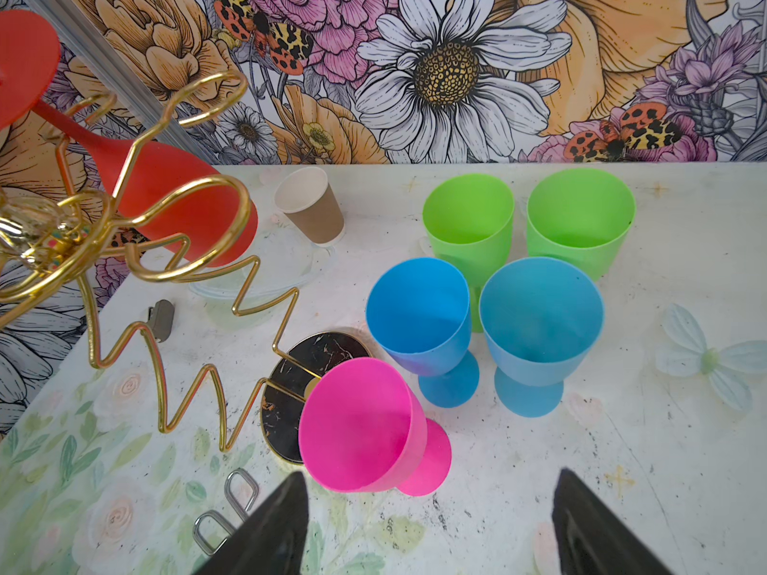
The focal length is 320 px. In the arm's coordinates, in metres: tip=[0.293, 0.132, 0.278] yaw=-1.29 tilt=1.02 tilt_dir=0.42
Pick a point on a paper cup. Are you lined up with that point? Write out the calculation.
Paper cup: pixel (309, 204)
Where the gripper would land if lowered straight down: (486, 503)
Error right in the image ≈ -0.211 m
Error up in the image ≈ 0.345 m
Image right, in the arm's axes = (cos(yaw), sin(yaw)) = (cos(-1.29), sin(-1.29)) = (0.277, -0.961)
Image up, in the arm's axes = (-sin(yaw), cos(yaw)) = (0.961, 0.277)
Move = error right * image right + error up * image up = -0.211 * (0.277, -0.961) + 0.345 * (0.961, 0.277) = (0.273, 0.298) m
Goal = tip + move = (0.293, 0.132) + (0.273, 0.298) = (0.566, 0.430) m
Distance to move = sqrt(0.273^2 + 0.298^2) = 0.404 m
Lined up (within 0.02 m)? 0.404 >= 0.02, so no
